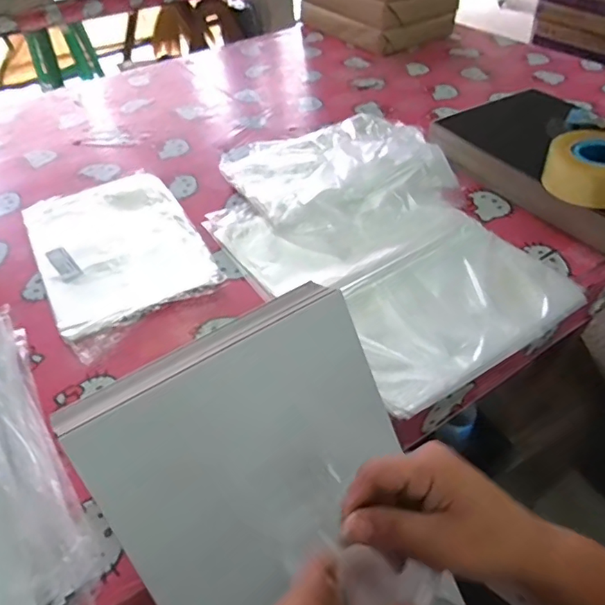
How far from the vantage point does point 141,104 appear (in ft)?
3.871

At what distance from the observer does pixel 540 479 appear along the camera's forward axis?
1468 millimetres

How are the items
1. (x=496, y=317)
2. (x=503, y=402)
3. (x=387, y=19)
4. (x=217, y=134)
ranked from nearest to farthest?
1. (x=496, y=317)
2. (x=217, y=134)
3. (x=387, y=19)
4. (x=503, y=402)

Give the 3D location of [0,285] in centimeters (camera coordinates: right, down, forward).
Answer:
(-42.7, -2.3, 73.8)

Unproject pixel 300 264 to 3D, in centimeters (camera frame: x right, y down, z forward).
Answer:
(-0.2, -5.3, 72.2)

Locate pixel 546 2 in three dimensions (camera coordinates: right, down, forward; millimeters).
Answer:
(974, -1196, 2043)

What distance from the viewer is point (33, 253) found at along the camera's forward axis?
2.566 feet

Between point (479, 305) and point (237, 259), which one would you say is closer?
point (479, 305)

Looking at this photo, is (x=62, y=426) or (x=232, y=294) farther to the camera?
(x=232, y=294)

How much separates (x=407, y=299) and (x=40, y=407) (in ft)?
1.476

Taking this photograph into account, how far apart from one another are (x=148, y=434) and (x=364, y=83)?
40.69 inches

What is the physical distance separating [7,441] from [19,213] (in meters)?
0.501

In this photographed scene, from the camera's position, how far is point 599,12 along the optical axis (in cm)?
186.2

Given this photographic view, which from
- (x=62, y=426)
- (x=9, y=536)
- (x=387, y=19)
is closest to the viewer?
(x=62, y=426)

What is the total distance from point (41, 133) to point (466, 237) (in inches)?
35.03

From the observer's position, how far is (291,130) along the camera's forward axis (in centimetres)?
105.7

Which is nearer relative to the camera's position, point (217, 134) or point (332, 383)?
point (332, 383)

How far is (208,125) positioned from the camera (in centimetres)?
108.7

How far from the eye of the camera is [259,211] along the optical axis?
0.803 m

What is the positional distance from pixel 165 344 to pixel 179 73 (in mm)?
894

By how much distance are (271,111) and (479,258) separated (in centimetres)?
61.5

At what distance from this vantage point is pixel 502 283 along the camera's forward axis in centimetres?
65.7

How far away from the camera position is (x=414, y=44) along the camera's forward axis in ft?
4.335
